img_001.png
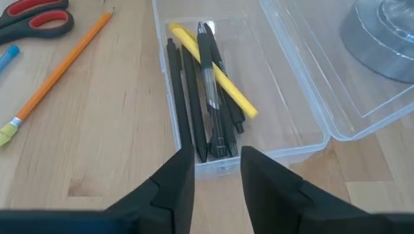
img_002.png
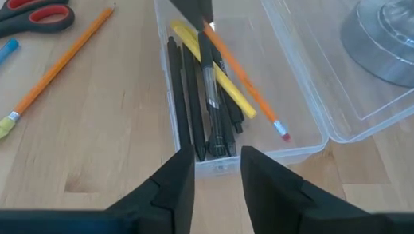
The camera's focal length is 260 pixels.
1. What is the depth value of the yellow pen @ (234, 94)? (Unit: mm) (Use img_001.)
The photo places the yellow pen @ (234, 94) at a depth of 248 mm.
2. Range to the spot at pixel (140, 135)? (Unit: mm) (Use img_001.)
The camera is separated from the spot at pixel (140, 135) by 234 mm.
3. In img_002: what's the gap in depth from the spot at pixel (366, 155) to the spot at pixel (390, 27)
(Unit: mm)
The front-to-back separation from the spot at pixel (366, 155) back to the spot at pixel (390, 27) is 42 mm.
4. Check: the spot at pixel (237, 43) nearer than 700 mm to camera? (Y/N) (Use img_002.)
Y
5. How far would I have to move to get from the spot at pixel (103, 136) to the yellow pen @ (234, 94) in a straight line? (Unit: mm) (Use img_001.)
Measured point to point, the spot at pixel (103, 136) and the yellow pen @ (234, 94) are 127 mm apart.
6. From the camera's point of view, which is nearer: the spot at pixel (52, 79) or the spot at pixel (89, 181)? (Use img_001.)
Out of the spot at pixel (52, 79) and the spot at pixel (89, 181), closest to the camera is the spot at pixel (89, 181).
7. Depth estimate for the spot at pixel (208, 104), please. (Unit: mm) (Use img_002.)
The camera is separated from the spot at pixel (208, 104) by 241 mm.
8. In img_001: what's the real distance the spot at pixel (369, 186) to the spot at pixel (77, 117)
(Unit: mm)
The real-world distance between the spot at pixel (369, 186) and the spot at pixel (77, 117) is approximately 273 mm.
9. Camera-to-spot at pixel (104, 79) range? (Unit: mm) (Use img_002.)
By my estimate, the spot at pixel (104, 79) is 259 mm from the camera.
